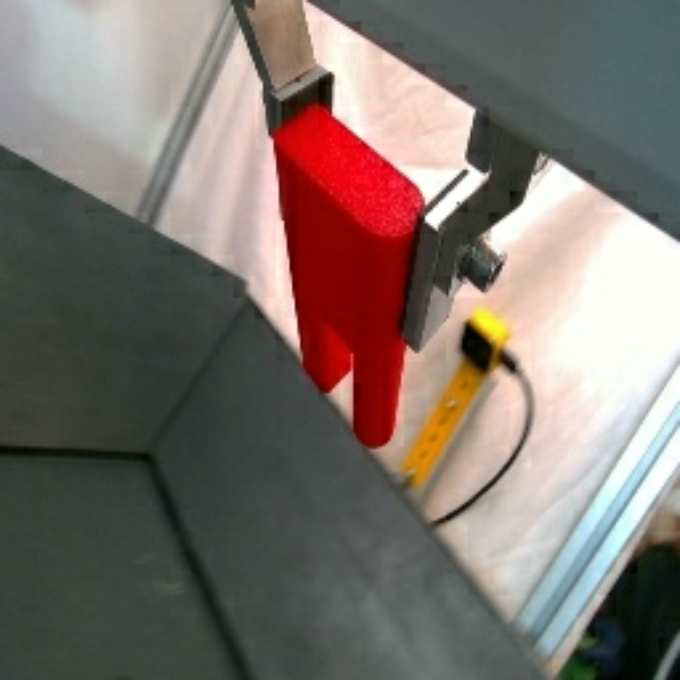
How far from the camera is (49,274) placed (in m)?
0.405

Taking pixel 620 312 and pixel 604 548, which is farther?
pixel 620 312

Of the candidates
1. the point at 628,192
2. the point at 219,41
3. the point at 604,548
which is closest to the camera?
the point at 628,192

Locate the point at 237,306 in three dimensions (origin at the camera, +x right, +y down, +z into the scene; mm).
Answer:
(-139, -40, 612)

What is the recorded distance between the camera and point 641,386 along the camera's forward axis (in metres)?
0.438

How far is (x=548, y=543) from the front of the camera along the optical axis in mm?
453

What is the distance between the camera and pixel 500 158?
0.093m

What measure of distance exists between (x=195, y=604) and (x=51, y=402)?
0.200 meters

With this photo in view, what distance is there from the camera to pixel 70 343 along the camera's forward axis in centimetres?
41.5

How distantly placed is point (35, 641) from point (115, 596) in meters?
0.063

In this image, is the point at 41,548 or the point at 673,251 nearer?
the point at 41,548

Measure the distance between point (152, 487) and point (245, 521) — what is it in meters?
0.112

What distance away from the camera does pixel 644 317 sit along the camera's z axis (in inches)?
17.72

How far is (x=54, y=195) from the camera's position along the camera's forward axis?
1.366 feet

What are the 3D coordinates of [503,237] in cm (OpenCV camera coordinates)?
(22.5, -10.4, 54.5)

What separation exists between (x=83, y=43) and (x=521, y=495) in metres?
0.979

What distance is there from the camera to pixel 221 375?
54.2 cm

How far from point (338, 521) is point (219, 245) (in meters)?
0.544

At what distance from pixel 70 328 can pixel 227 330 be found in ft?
0.681

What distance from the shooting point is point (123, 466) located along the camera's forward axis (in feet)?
1.482

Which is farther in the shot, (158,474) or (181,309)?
(181,309)

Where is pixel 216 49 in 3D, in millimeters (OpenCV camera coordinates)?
(-257, -490, 916)

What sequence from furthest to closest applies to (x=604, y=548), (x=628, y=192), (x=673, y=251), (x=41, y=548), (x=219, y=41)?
(x=219, y=41)
(x=673, y=251)
(x=604, y=548)
(x=41, y=548)
(x=628, y=192)
